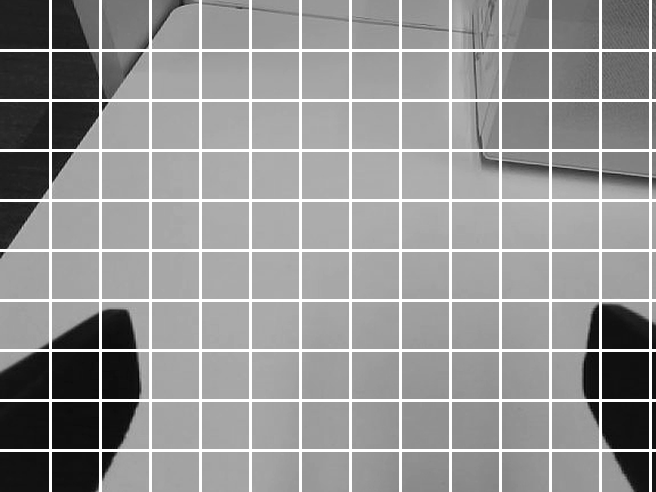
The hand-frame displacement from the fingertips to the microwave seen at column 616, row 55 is 16.8 cm to the right, 3.0 cm up and 27.2 cm forward.
